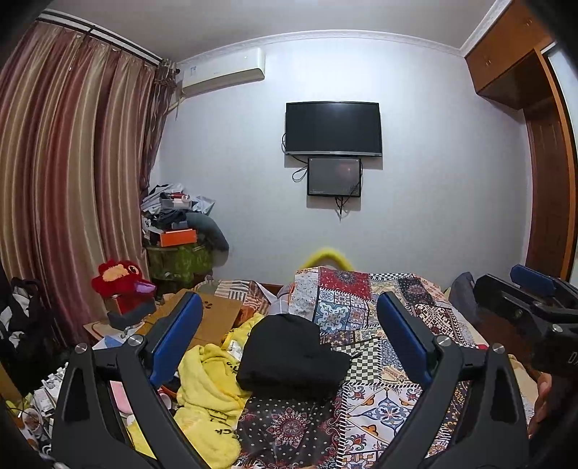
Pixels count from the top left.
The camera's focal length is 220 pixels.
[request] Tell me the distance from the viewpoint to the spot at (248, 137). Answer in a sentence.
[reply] The camera's distance to the spot at (248, 137) comes out to 1.68 m.
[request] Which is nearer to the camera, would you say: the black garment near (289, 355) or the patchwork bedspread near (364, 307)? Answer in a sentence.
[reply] Checking the black garment near (289, 355) against the patchwork bedspread near (364, 307), the one with less depth is the black garment.
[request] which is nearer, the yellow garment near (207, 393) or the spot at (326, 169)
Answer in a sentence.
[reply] Comparing how far the yellow garment near (207, 393) and the spot at (326, 169) are from the camera, the nearer is the yellow garment near (207, 393).
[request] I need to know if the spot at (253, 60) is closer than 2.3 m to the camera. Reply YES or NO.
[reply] YES
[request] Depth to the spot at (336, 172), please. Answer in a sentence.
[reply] The z-distance from the camera to the spot at (336, 172) is 1.52 m.
